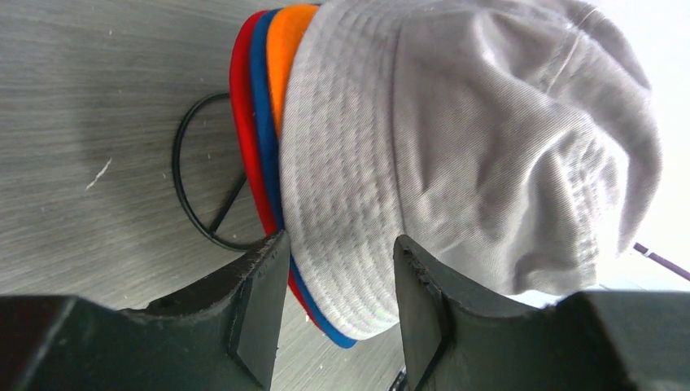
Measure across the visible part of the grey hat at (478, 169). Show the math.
True span ≈ 16.0 cm
Endpoints: (281, 169), (660, 169)
Span in pixels = 660 - 281 = 379 px
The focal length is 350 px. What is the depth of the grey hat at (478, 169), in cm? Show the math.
Distance from the camera = focal length × true span / span in pixels = 350 × 16.0 / 379 = 14.8 cm
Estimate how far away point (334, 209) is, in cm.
15.7
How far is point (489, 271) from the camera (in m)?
0.17
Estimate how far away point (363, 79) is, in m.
0.16
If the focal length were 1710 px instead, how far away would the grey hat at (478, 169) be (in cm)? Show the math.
Distance from the camera = focal length × true span / span in pixels = 1710 × 16.0 / 379 = 72.2 cm
